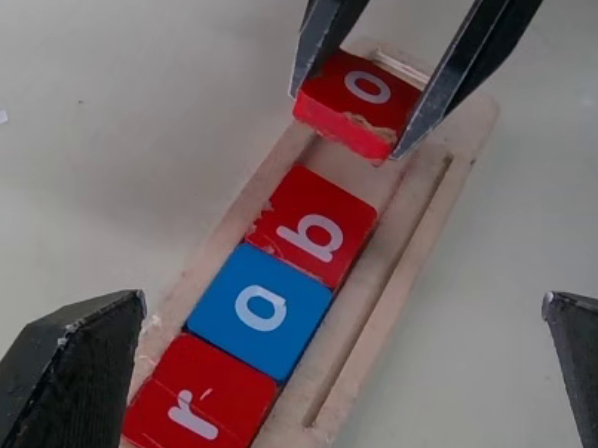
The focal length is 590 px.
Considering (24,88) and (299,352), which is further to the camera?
(24,88)

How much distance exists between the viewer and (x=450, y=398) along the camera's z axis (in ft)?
0.55

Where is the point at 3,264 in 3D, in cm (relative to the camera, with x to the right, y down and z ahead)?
(-8.5, 1.2, 16.7)

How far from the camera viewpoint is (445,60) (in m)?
0.16

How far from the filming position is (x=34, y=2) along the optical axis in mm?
210

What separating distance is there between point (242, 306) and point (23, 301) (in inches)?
2.45

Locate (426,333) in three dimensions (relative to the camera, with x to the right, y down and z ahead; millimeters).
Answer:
(39, 33, 177)

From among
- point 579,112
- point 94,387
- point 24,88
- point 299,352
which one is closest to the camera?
point 94,387

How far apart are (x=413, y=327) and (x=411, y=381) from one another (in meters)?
0.02

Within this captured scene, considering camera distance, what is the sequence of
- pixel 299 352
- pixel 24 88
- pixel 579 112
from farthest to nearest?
1. pixel 579 112
2. pixel 24 88
3. pixel 299 352

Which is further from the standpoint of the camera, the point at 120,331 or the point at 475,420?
the point at 475,420

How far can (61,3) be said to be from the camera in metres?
0.21

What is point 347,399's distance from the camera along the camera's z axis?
0.526 ft

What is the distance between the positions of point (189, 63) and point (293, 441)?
13.5 centimetres

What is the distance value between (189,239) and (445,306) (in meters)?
0.08

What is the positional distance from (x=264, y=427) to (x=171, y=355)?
0.03 m

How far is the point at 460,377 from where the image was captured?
17.1cm

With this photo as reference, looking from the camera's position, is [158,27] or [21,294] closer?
[21,294]

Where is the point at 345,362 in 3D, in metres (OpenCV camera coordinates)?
(0.013, 0.040, 0.165)

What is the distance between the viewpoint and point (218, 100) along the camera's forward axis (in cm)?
20.6

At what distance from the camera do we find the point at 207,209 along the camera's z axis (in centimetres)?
18.6

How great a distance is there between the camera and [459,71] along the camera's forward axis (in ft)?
0.53

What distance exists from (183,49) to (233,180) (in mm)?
57
